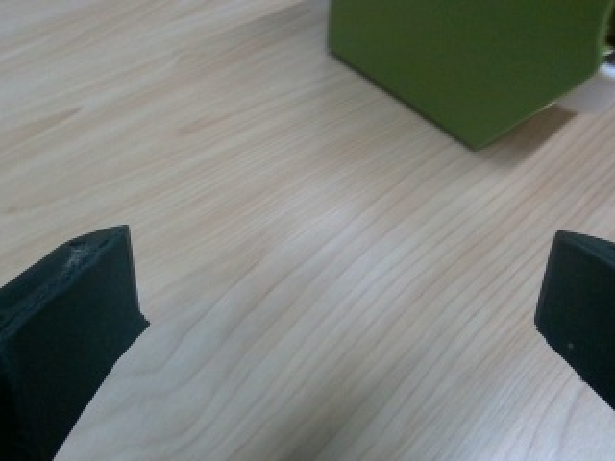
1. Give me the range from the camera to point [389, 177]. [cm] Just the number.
21.1
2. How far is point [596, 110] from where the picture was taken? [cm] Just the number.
17.6
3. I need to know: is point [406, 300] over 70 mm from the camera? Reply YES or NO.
YES
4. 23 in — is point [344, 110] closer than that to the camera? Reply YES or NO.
YES
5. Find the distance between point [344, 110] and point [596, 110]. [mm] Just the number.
120
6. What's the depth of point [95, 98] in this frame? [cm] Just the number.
23.8
